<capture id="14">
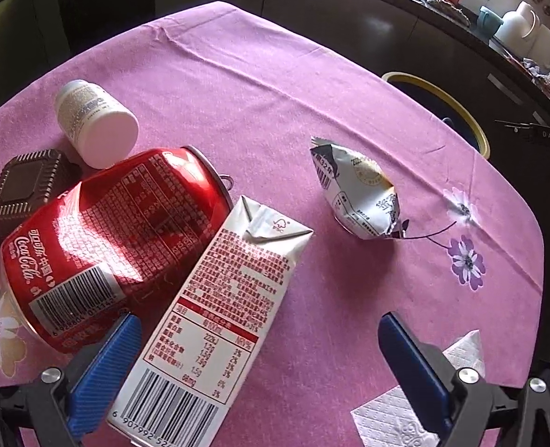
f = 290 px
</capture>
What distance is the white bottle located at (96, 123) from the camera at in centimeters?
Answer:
14.9 cm
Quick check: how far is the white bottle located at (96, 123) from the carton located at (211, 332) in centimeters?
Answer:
14.7 cm
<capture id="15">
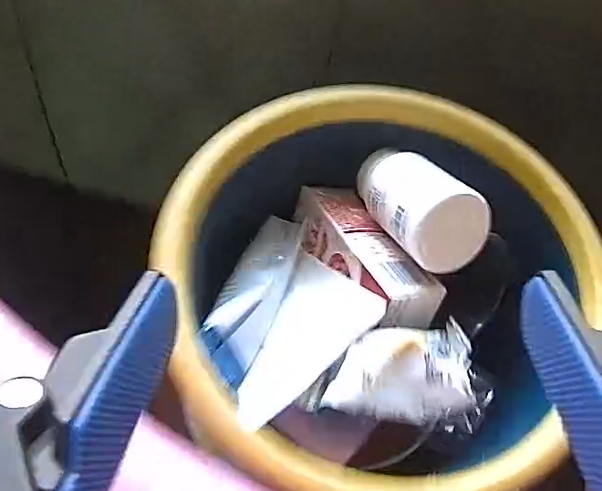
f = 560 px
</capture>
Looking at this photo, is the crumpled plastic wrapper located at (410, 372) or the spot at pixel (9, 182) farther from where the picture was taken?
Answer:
the spot at pixel (9, 182)
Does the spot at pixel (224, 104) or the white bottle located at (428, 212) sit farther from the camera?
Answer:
the spot at pixel (224, 104)
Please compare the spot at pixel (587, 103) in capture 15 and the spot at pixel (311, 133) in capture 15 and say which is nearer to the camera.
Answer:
the spot at pixel (311, 133) in capture 15
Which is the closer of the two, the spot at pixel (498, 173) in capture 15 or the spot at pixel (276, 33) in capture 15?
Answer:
the spot at pixel (498, 173) in capture 15
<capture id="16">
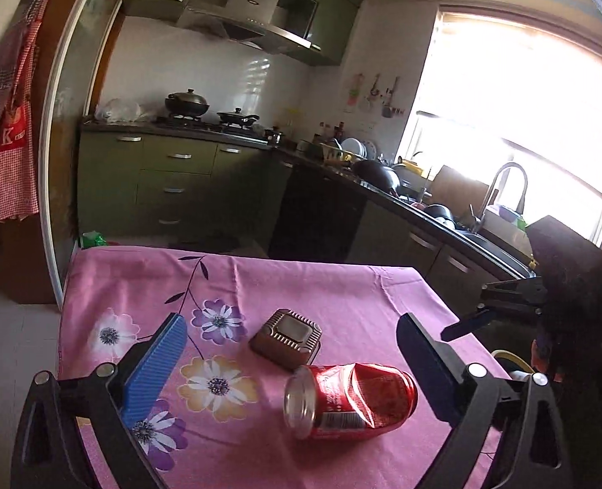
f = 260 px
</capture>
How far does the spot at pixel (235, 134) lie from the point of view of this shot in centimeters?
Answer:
165.3 cm
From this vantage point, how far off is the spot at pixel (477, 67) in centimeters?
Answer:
109.2 cm
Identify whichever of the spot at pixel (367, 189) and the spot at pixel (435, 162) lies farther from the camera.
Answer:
the spot at pixel (435, 162)
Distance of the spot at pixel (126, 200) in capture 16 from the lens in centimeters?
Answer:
129.6 cm
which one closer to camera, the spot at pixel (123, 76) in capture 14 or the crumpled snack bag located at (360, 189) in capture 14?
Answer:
the crumpled snack bag located at (360, 189) in capture 14
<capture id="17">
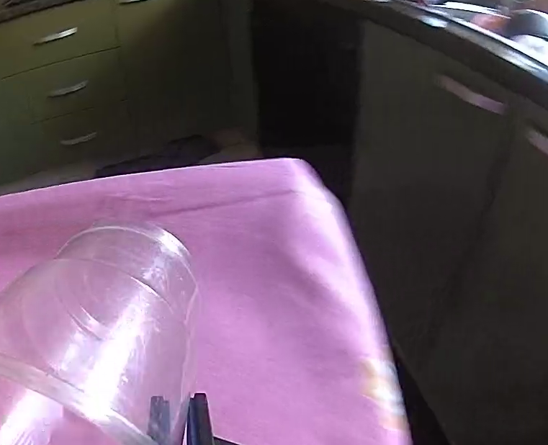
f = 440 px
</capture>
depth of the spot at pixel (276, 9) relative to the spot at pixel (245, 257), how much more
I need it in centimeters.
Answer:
86.7 cm
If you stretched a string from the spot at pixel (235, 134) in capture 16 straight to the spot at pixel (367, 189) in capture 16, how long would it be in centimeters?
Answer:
106.4 cm
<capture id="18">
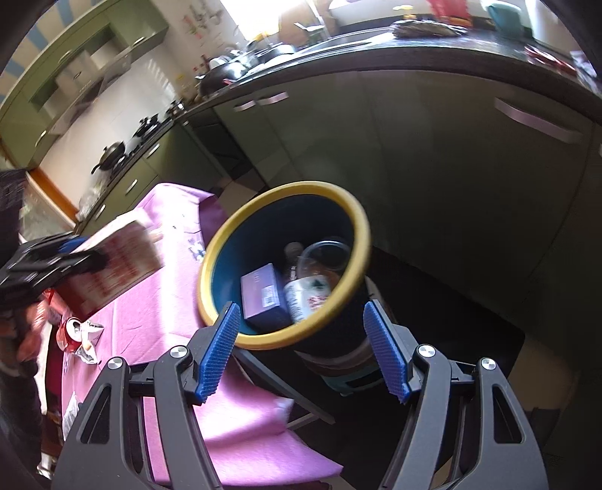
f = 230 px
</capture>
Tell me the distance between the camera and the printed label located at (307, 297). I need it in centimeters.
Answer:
31.3 cm
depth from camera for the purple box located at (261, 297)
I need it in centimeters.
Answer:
31.9 cm
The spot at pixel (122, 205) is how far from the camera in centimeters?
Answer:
144.1 cm
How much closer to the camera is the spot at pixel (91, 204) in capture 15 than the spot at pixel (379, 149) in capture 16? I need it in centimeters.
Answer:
73.4 cm
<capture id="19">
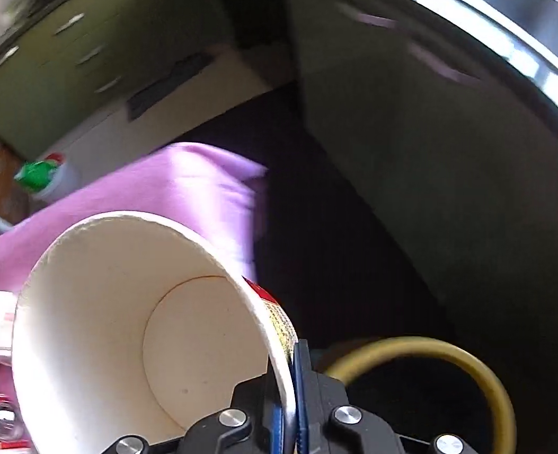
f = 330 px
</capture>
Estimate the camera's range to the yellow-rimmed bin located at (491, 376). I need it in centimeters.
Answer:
23.5 cm
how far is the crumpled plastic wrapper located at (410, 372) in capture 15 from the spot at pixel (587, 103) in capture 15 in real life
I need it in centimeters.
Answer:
45.3 cm
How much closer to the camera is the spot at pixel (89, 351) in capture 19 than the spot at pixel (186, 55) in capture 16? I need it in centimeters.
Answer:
128.2 cm
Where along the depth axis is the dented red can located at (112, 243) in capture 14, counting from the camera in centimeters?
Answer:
10.5 cm
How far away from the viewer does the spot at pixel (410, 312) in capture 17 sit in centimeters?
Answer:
93.0 cm
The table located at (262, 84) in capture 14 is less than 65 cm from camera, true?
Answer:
yes
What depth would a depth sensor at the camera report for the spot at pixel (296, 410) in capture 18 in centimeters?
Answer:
69.2 cm
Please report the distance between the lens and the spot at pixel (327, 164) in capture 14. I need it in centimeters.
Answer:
17.0 cm
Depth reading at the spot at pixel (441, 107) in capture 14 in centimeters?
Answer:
48.7 cm
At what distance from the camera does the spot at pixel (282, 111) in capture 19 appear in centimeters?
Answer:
125.6 cm
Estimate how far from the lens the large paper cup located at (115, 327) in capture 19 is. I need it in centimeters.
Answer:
14.8 cm
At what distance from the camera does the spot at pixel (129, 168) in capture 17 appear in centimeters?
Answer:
170.7 cm
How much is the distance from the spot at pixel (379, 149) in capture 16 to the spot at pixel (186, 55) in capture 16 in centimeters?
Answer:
160.4 cm
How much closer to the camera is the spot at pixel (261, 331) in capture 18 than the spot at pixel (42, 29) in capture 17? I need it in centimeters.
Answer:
99.4 cm
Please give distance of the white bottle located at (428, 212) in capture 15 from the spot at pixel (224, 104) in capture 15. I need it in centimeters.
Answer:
46.6 cm
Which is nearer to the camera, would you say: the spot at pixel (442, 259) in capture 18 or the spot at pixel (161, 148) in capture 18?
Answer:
the spot at pixel (442, 259) in capture 18
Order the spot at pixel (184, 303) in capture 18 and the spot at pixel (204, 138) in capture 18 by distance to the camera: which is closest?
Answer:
the spot at pixel (184, 303) in capture 18
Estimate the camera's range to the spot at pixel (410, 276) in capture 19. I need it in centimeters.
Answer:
87.5 cm
